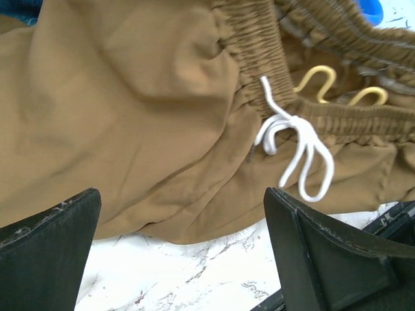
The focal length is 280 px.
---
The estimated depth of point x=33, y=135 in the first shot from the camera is twenty-three centimetres.
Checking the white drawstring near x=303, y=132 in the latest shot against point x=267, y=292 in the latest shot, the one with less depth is the white drawstring near x=303, y=132 in the latest shot.
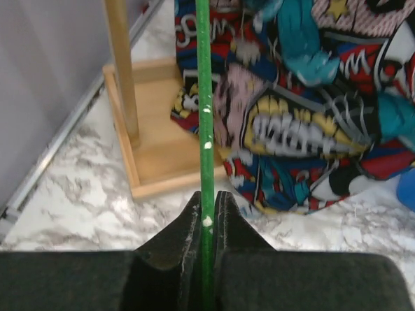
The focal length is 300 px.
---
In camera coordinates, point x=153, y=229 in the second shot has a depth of fifty centimetres.
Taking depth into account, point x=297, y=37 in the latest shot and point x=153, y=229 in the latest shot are thirty-six centimetres apart.
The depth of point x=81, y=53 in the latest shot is fifty-three centimetres.
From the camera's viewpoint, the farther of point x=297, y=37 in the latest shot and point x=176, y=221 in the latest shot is point x=297, y=37 in the latest shot.
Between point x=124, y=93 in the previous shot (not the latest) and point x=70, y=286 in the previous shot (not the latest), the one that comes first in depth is point x=70, y=286 in the previous shot (not the latest).
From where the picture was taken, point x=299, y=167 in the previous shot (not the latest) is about twenty-five centimetres away.
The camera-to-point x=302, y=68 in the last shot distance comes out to thirty-three centimetres.
